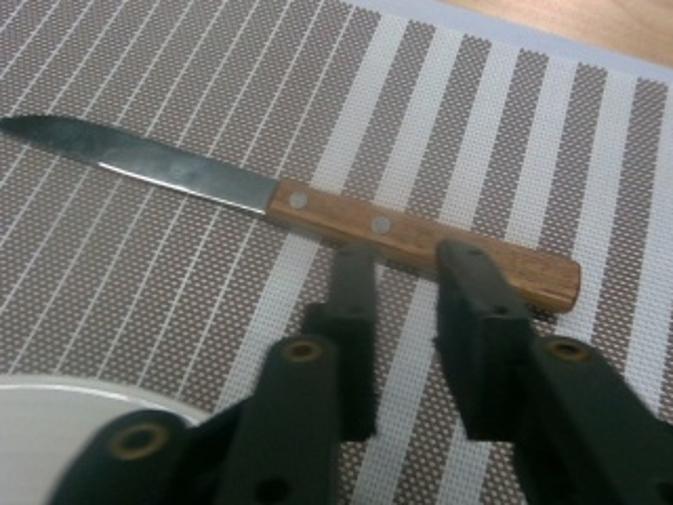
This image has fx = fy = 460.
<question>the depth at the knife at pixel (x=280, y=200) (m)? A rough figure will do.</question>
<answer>0.15 m.</answer>
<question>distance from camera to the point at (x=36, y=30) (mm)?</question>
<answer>187 mm.</answer>
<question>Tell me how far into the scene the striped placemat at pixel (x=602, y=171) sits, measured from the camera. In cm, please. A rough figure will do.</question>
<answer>15 cm.</answer>
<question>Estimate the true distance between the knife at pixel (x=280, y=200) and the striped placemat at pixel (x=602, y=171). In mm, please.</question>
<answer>112 mm.</answer>
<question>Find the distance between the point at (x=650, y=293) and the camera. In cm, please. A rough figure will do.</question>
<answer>14 cm.</answer>
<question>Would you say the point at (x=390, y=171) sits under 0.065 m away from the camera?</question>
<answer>No.</answer>
